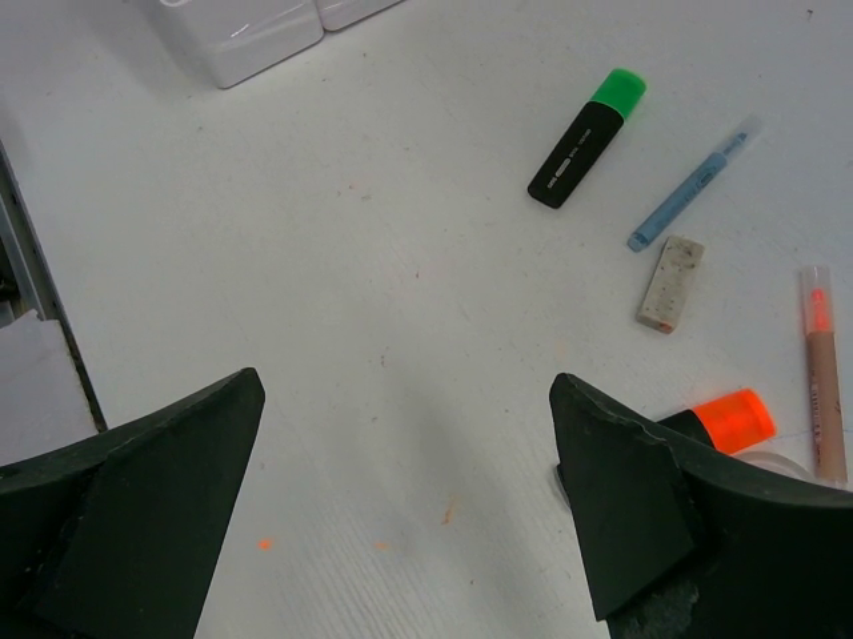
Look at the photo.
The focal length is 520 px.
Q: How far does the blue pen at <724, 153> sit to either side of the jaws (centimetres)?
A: 18.7 centimetres to the right
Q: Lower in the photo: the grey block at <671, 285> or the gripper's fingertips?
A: the gripper's fingertips
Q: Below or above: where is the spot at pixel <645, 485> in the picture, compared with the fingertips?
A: below
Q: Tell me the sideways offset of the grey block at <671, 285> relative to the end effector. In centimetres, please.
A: 13.9 centimetres to the right
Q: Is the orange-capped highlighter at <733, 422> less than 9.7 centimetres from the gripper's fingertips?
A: no
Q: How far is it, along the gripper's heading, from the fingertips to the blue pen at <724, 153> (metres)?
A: 0.201 metres
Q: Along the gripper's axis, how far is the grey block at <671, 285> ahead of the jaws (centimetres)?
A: 11.6 centimetres
